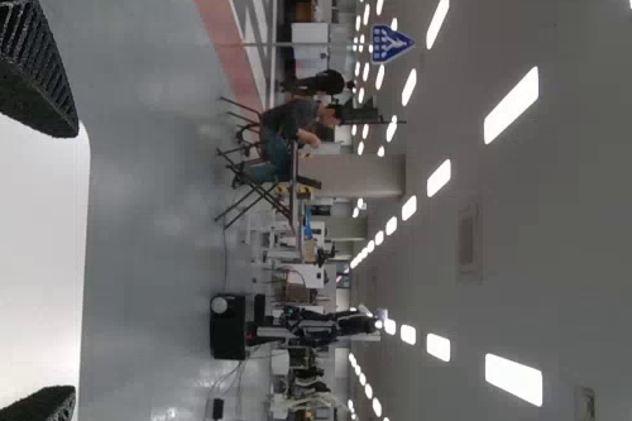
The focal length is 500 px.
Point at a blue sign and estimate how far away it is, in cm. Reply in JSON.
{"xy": [389, 44], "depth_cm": 555.5}
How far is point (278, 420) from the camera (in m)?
9.572
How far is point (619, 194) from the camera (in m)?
2.872
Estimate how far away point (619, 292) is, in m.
2.859
